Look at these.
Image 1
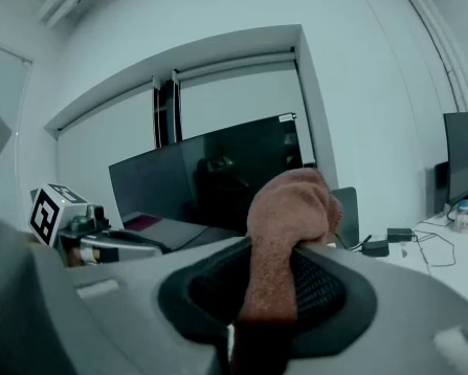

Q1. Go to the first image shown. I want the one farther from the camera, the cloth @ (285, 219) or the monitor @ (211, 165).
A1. The monitor.

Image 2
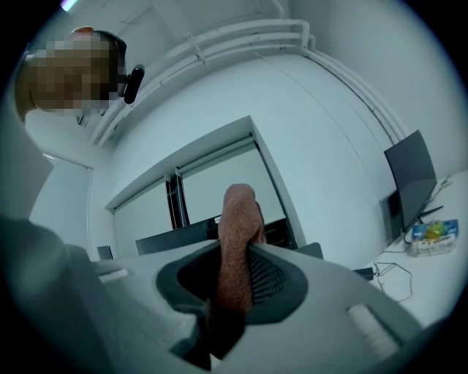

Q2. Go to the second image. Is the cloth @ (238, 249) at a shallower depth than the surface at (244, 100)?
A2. Yes.

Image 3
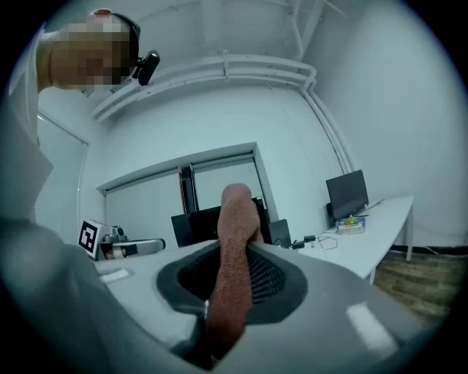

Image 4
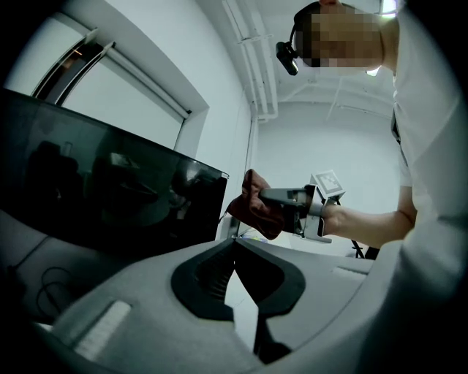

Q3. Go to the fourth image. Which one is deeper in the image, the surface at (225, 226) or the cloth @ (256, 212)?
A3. The surface at (225, 226).

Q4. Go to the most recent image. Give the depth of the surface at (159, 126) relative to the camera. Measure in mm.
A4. 581 millimetres.

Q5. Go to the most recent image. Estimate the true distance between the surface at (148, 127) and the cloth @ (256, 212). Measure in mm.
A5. 736 millimetres.

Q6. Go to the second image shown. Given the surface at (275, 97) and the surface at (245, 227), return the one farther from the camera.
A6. The surface at (275, 97).

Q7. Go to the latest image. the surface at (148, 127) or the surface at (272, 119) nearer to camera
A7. The surface at (148, 127).

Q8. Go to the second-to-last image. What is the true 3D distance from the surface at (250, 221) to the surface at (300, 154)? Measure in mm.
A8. 1266 millimetres.

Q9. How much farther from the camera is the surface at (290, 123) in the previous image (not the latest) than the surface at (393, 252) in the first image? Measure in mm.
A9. 839 millimetres.

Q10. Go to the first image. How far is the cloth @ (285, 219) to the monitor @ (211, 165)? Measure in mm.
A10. 249 millimetres.

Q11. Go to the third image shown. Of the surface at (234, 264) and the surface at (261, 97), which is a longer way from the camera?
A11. The surface at (261, 97).

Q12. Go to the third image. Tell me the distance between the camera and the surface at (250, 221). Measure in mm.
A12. 103 millimetres.

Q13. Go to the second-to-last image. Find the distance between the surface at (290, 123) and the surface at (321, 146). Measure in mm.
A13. 492 millimetres.

